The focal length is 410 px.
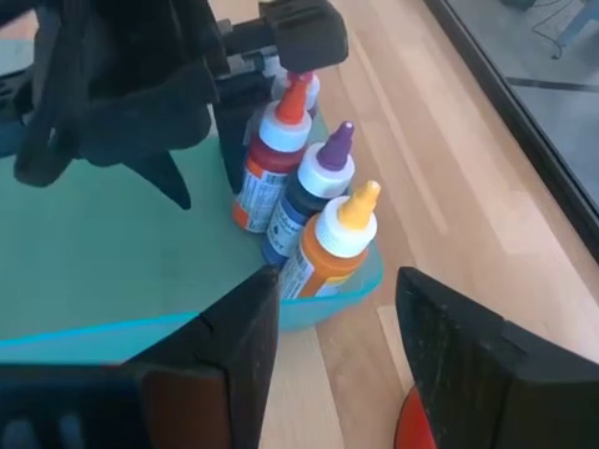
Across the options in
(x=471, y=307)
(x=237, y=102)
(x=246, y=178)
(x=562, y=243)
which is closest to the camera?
(x=471, y=307)

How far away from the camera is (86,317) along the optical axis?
22.7 centimetres

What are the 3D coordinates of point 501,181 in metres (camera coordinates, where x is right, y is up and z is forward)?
(0.201, 0.043, 0.405)

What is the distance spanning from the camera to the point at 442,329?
80mm

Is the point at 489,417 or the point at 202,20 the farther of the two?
the point at 202,20

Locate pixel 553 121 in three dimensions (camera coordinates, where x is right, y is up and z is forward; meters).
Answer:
(1.307, 0.530, 2.079)

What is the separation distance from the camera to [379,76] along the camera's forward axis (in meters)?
0.446

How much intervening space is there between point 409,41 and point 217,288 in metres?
0.415

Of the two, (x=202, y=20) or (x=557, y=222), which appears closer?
(x=202, y=20)

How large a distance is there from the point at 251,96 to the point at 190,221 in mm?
109

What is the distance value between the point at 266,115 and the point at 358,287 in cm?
10.6

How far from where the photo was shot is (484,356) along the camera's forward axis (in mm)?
65

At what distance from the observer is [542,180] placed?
1.394 ft

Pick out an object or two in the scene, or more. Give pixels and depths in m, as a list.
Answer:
- orange bottle [330, 243]: 0.195 m
- red bottle [266, 175]: 0.236 m
- dark violet bottle [306, 187]: 0.216 m

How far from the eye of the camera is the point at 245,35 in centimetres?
19.7

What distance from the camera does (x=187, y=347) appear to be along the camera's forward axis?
0.063 metres

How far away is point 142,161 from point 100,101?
0.294ft

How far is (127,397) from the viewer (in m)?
0.035
